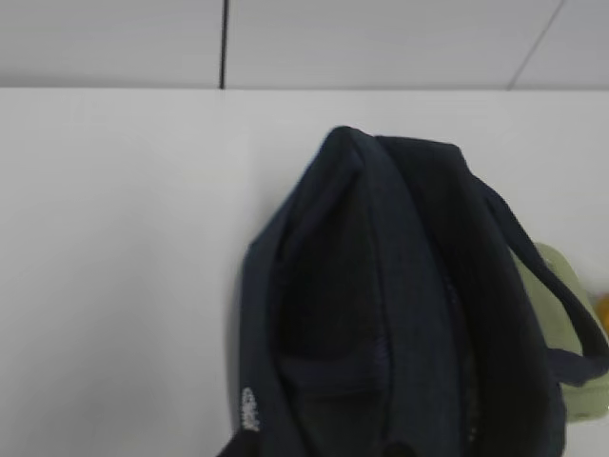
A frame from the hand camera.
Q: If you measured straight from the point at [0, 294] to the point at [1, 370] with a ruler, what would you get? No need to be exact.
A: Roughly 5 cm in a straight line.
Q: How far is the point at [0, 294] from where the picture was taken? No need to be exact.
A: Close to 32 cm.
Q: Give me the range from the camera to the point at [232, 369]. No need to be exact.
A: The depth is 32 cm.
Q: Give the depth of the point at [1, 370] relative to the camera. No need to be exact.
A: Close to 30 cm.
